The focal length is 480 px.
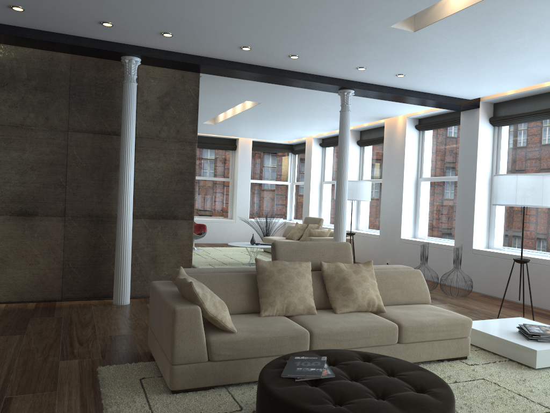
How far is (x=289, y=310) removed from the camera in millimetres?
3795

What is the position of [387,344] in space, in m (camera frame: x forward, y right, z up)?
(3.74, 0.88, -1.09)

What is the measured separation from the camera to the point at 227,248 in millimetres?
12019

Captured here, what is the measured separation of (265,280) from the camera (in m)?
3.85

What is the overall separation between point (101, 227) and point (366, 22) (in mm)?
3776

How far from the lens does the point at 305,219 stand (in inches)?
445

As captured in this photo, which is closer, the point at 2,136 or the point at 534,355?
the point at 534,355

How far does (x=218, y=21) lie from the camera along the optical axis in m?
4.59

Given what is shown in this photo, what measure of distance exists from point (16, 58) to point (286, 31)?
10.1 feet

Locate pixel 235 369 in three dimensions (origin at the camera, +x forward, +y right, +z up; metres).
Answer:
(3.24, -0.27, -1.11)

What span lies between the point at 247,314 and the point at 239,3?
2.64m

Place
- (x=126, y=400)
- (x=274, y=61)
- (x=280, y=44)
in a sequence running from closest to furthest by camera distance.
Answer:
(x=126, y=400) < (x=280, y=44) < (x=274, y=61)

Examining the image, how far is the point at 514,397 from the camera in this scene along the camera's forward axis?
3279 mm

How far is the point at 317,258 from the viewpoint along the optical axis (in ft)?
14.0

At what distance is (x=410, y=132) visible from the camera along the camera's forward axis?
30.1 ft

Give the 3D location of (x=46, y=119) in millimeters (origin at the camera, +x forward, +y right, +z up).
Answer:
(5493, -2630, 1000)

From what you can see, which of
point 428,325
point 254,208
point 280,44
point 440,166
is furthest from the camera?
point 254,208

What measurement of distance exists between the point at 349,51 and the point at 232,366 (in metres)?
3.68

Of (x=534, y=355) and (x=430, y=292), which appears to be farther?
(x=430, y=292)

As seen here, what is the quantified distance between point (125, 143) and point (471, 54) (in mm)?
4030

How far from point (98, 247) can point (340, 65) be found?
3.69m

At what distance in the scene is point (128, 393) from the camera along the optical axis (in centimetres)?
307

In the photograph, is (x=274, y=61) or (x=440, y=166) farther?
(x=440, y=166)
